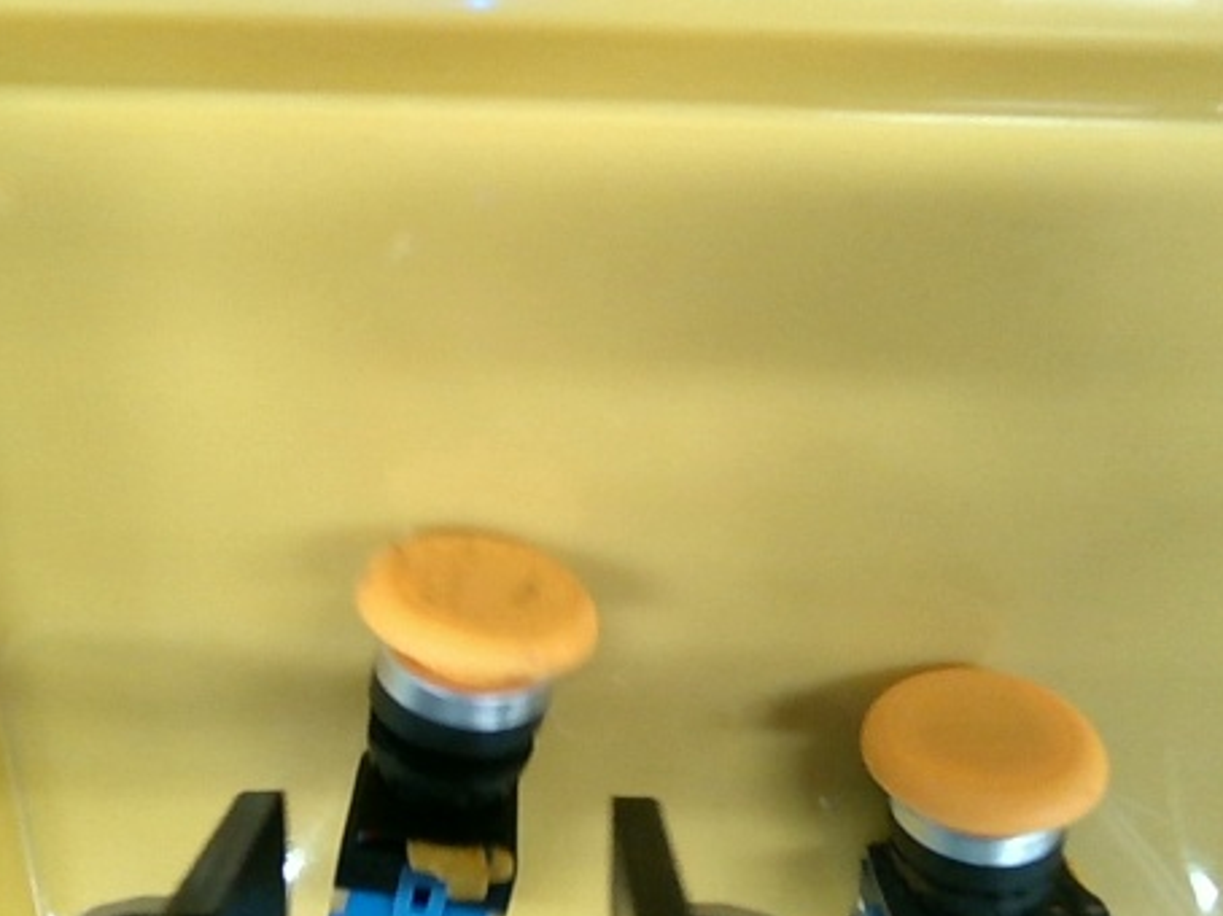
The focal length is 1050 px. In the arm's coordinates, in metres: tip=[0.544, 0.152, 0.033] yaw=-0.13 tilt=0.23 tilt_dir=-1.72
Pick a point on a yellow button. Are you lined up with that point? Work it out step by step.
Yellow button: pixel (461, 634)
Going straight down, the gripper lands at: (458, 816)
Gap right in the picture ≈ 0.002 m
Gap up in the picture ≈ 0.033 m
Picture right, in the arm's axes = (cos(yaw), sin(yaw)) = (cos(-0.13), sin(-0.13)) = (0.992, -0.130)
Picture up, in the arm's axes = (-sin(yaw), cos(yaw)) = (0.130, 0.992)
Move = gap right × picture right + gap up × picture up = 0.002 × (0.992, -0.130) + 0.033 × (0.130, 0.992) = (0.006, 0.032) m
Goal = tip + move = (0.544, 0.152) + (0.006, 0.032) = (0.550, 0.184) m
Length of the move = √(0.006² + 0.032²) = 0.033 m
Lined up (within 0.02 m)? 0.033 ≥ 0.02, so no
